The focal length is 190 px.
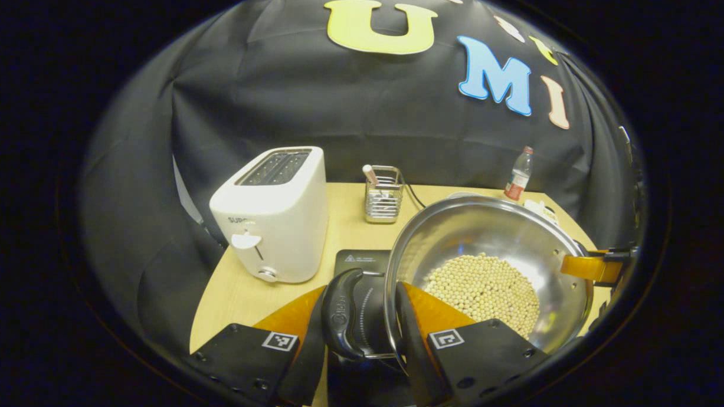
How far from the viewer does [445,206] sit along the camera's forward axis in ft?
0.690

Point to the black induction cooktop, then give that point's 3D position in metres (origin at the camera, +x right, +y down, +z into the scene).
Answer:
[363,262], at (0.002, 0.096, 0.258)

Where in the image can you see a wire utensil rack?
(383, 196)

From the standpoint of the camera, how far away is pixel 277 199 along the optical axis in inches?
7.30

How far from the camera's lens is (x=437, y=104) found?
43.6cm

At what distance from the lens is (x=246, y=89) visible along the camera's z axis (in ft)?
1.106

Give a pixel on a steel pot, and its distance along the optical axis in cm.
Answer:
(484, 231), 23.3 cm

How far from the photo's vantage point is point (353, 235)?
15.36 inches

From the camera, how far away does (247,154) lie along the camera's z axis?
46.6 centimetres

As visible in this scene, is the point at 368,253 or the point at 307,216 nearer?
the point at 307,216

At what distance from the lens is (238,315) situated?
0.198 meters

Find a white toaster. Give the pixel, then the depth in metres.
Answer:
(274, 216), 0.183 metres

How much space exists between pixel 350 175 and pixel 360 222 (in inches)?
8.17

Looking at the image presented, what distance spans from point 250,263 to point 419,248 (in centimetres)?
23.3

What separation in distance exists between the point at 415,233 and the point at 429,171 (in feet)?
1.499

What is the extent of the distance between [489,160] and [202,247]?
1.067 meters

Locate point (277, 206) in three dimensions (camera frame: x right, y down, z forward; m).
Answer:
(-0.088, 0.004, 0.182)

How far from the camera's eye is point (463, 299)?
0.562 feet

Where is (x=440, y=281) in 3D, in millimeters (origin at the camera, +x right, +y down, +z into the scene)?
(97, 109, 199)

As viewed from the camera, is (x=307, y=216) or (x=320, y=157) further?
(x=320, y=157)

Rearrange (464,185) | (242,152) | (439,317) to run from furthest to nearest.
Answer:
(464,185)
(242,152)
(439,317)
